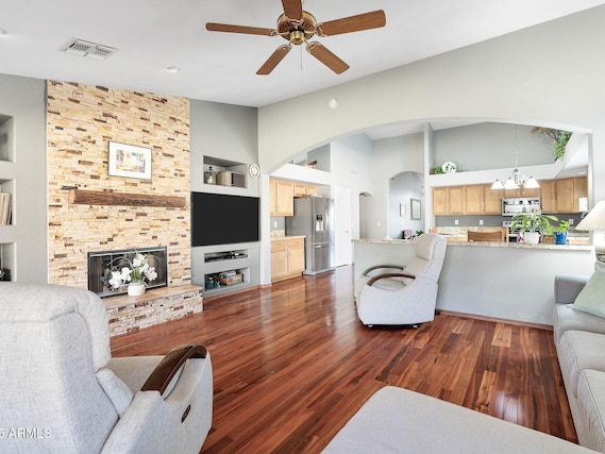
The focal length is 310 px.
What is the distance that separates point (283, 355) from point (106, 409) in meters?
1.94

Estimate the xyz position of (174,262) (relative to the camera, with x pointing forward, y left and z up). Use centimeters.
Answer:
(456, 183, -50)

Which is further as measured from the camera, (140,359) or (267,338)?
(267,338)

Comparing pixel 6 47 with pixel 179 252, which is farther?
pixel 179 252

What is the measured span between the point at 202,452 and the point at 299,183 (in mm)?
6114

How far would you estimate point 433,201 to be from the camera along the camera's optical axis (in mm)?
7684

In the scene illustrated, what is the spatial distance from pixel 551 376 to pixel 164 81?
16.3 ft

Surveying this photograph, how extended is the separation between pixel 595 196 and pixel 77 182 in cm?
561

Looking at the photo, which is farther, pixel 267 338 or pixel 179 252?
pixel 179 252

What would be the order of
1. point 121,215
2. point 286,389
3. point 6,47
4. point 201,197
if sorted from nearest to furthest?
point 286,389 → point 6,47 → point 121,215 → point 201,197

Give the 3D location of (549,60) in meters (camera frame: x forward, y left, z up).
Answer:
(3.22, -2.64, 1.78)

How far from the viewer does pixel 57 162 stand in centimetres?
360

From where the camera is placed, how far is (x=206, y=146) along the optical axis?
5.07 m

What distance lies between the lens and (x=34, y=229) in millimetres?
3480

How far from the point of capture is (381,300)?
3.34 metres

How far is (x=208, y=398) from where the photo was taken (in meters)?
1.60

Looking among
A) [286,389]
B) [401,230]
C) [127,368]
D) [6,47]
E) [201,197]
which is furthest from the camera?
[401,230]

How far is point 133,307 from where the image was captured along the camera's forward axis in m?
3.63

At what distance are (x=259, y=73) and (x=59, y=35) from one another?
171 cm

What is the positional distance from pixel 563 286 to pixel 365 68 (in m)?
3.37

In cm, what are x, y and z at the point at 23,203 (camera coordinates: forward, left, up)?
(341, 293, 25)

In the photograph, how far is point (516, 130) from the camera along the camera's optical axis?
7.02 meters

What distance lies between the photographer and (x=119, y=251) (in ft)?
13.3
